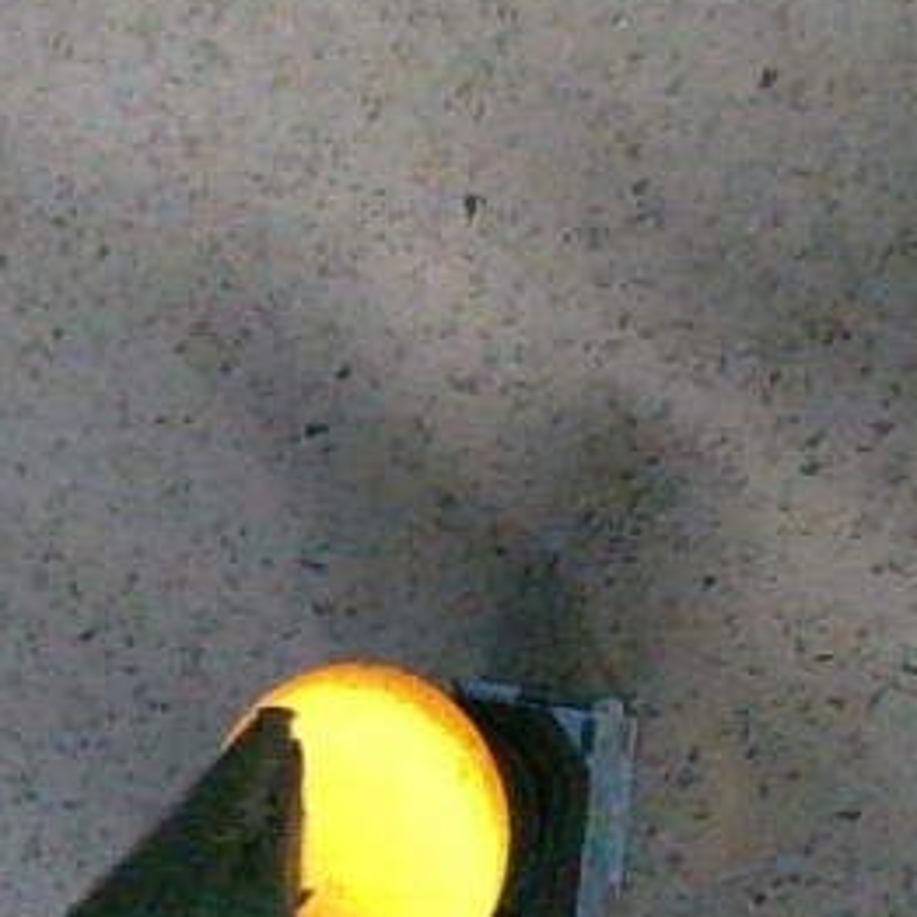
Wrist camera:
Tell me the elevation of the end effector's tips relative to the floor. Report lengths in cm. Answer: 10.9
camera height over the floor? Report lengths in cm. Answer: 20.8
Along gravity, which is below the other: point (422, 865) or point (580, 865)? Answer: point (580, 865)
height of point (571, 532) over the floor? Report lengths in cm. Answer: 0.0
